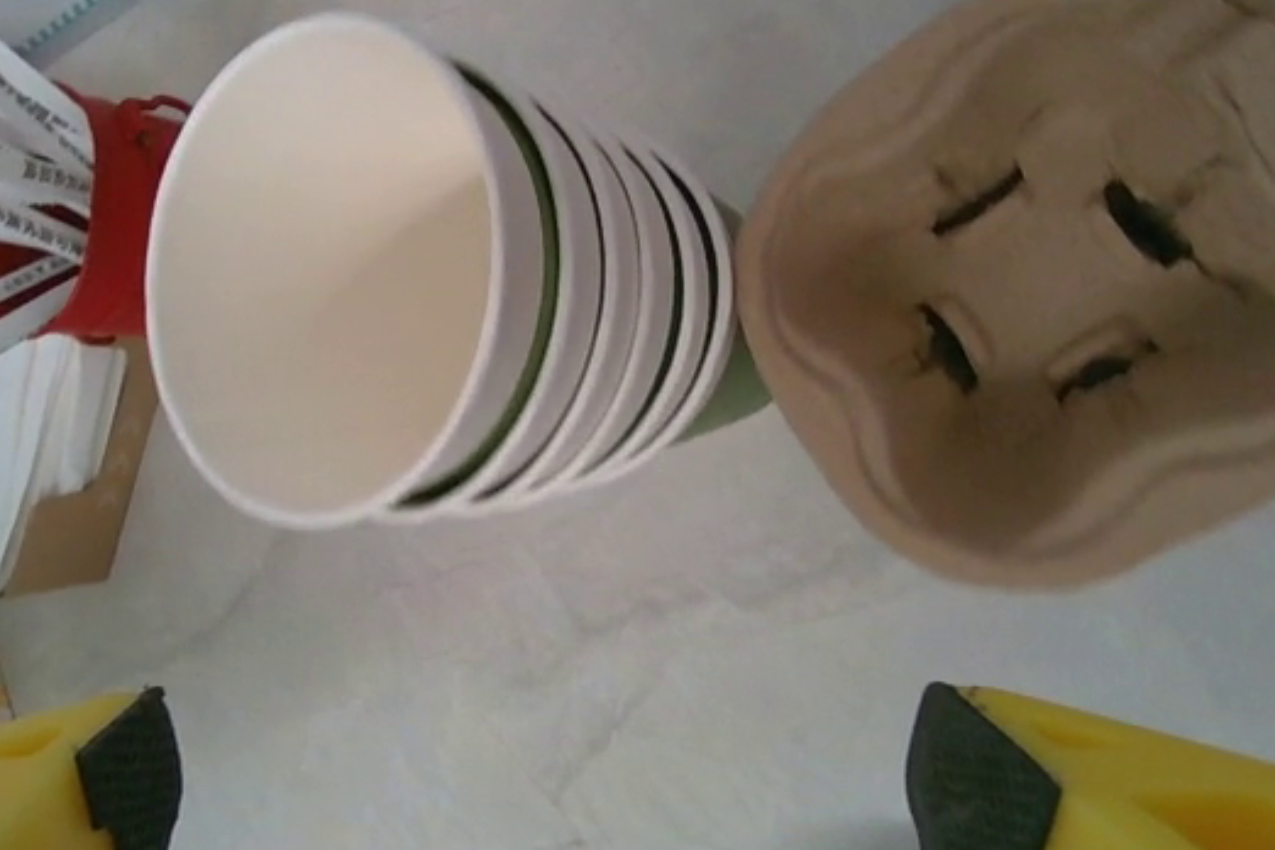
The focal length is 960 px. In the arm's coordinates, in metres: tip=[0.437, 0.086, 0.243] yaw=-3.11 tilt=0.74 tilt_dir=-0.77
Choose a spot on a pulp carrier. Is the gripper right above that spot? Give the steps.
Pulp carrier: pixel (1027, 301)
Spot straight below the gripper: (949, 520)
Gap right in the picture ≈ 0.029 m
Gap up in the picture ≈ 0.057 m
Picture right, in the arm's axes = (cos(yaw), sin(yaw)) = (cos(-3.11), sin(-3.11)) = (-1.000, -0.032)
Picture up, in the arm's axes = (-sin(yaw), cos(yaw)) = (0.032, -1.000)
Move = gap right * picture right + gap up * picture up = 0.029 * (-1.000, -0.032) + 0.057 * (0.032, -1.000) = (-0.027, -0.058) m
New position = tip + move = (0.437, 0.086) + (-0.027, -0.058) = (0.410, 0.028) m
Distance to move = sqrt((-0.027)^2 + (-0.058)^2) = 0.064 m
Lined up (within 0.02 m)? 0.064 >= 0.02, so no
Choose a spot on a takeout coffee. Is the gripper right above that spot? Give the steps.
Takeout coffee: pixel (318, 265)
Spot straight below the gripper: (949, 520)
Gap right in the picture ≈ -0.096 m
Gap up in the picture ≈ 0.065 m
Picture right, in the arm's axes = (cos(yaw), sin(yaw)) = (cos(-3.11), sin(-3.11)) = (-1.000, -0.032)
Picture up, in the arm's axes = (-sin(yaw), cos(yaw)) = (0.032, -1.000)
Move = gap right * picture right + gap up * picture up = -0.096 * (-1.000, -0.032) + 0.065 * (0.032, -1.000) = (0.098, -0.062) m
New position = tip + move = (0.437, 0.086) + (0.098, -0.062) = (0.535, 0.024) m
Distance to move = sqrt(0.098^2 + (-0.062)^2) = 0.116 m
Lined up (within 0.02 m)? 0.116 >= 0.02, so no
